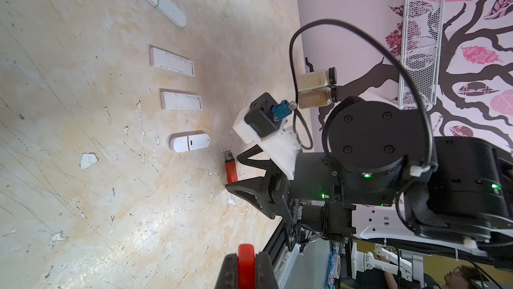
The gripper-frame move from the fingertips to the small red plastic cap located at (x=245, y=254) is 1 mm right, 10 mm up and 1 mm back.
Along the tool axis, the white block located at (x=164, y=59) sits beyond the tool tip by 178 mm.
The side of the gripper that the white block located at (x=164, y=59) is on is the left.
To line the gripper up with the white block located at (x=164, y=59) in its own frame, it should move 85 mm left and 70 mm up.
